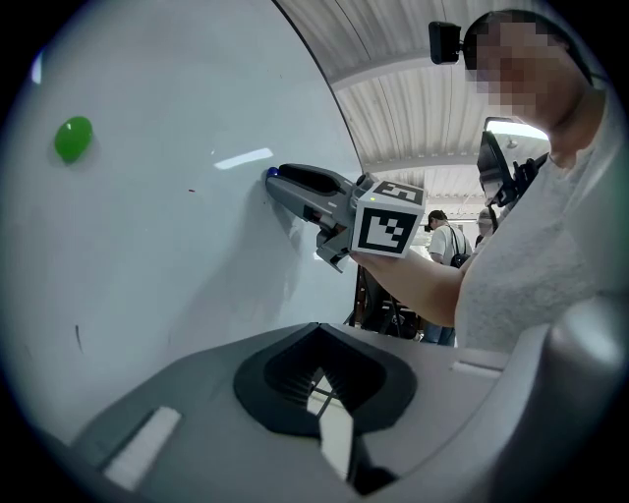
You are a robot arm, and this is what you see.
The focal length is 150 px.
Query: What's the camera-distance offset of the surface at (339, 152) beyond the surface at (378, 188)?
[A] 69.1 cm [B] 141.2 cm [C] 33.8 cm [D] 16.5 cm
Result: C
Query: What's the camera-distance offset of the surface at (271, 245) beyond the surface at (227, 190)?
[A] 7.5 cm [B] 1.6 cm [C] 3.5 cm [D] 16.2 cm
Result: A
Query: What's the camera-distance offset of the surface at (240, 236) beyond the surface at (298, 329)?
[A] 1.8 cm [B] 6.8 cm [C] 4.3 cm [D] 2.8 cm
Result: B
